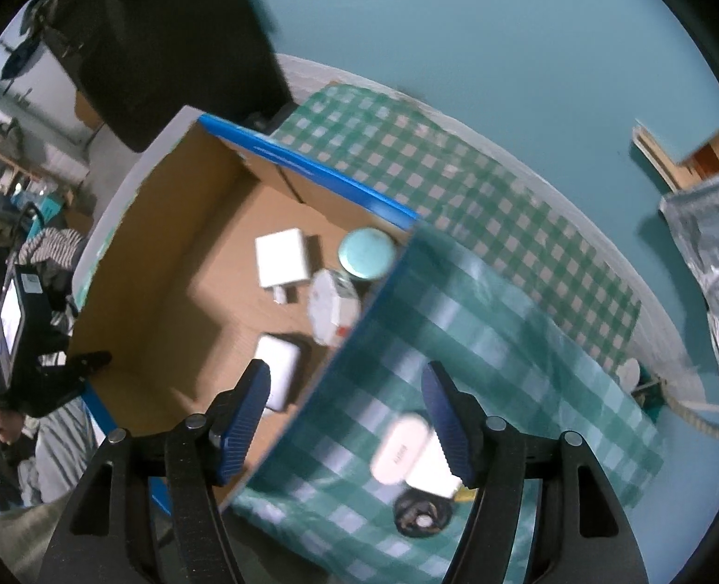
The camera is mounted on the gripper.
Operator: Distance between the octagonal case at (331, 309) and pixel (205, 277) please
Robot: About 17.2cm
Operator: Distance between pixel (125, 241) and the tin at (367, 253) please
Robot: About 22.8cm
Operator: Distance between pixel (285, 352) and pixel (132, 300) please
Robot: About 19.3cm
